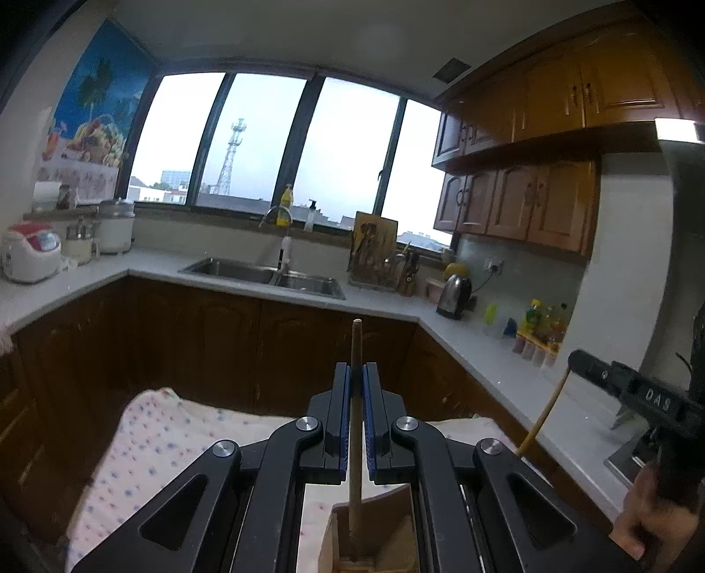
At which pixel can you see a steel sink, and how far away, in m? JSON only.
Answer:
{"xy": [265, 273], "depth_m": 1.459}

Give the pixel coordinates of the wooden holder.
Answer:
[399, 536]

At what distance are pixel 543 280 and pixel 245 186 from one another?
1.90 m

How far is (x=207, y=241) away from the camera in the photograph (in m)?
1.50

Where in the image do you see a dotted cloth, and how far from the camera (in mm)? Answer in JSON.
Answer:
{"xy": [154, 445], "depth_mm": 290}

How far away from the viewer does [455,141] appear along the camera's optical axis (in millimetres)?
1393

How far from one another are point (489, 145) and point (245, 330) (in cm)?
146.3

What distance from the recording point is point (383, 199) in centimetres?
182.1

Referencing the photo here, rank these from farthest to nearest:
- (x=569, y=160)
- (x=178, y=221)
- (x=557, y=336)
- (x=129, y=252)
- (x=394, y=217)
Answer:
1. (x=394, y=217)
2. (x=178, y=221)
3. (x=129, y=252)
4. (x=557, y=336)
5. (x=569, y=160)

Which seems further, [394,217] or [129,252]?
[394,217]

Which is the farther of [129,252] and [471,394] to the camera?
[129,252]

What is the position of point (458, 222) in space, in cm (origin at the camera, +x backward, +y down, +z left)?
(-155.5, -48.8, -63.5)

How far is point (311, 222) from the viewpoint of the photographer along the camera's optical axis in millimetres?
1635

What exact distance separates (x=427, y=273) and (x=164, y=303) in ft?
5.26

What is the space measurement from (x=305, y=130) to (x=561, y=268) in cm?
177.8

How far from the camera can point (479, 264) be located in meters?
1.73

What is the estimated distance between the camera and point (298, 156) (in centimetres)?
162.7

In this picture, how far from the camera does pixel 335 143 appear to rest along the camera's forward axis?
1659 mm

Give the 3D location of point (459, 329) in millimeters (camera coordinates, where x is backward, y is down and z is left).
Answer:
(-1186, 127, -480)

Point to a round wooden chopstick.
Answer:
[355, 423]

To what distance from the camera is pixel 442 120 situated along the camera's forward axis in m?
1.57
